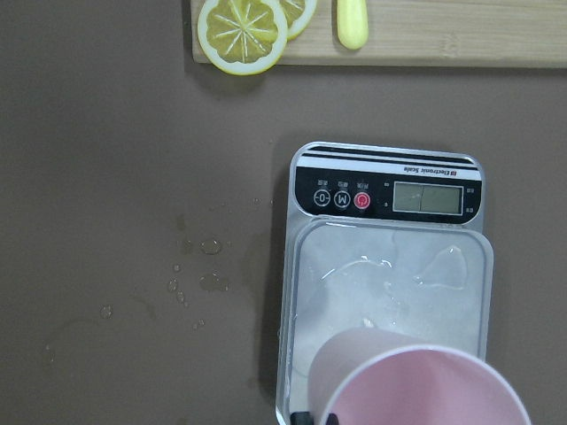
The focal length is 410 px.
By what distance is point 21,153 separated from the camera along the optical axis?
0.274 m

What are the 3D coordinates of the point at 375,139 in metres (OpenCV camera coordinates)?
(0.069, -0.057, 0.313)

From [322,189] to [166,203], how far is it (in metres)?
0.109

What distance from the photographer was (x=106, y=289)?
0.285m

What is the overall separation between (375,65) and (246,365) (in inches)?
9.55

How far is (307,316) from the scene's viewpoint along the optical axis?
26.9cm

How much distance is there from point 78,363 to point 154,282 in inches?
2.96

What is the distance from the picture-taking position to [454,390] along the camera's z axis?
0.671ft

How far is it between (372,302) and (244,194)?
11.7 centimetres

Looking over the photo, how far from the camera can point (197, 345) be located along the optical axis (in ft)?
0.970

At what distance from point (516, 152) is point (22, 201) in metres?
0.369

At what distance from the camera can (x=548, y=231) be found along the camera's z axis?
1.113 ft

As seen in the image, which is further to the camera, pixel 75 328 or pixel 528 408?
pixel 528 408

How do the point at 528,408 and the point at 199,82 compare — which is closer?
the point at 199,82

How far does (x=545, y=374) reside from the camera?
1.124 feet

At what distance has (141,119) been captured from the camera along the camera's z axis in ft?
0.937

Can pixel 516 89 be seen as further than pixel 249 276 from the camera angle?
Yes

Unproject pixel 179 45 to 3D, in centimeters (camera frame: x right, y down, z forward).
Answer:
(-7.3, -11.9, 28.8)

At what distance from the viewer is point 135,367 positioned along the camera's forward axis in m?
0.289

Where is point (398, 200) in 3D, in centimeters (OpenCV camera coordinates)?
(8.2, -1.0, 29.5)

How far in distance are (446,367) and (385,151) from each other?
149 mm
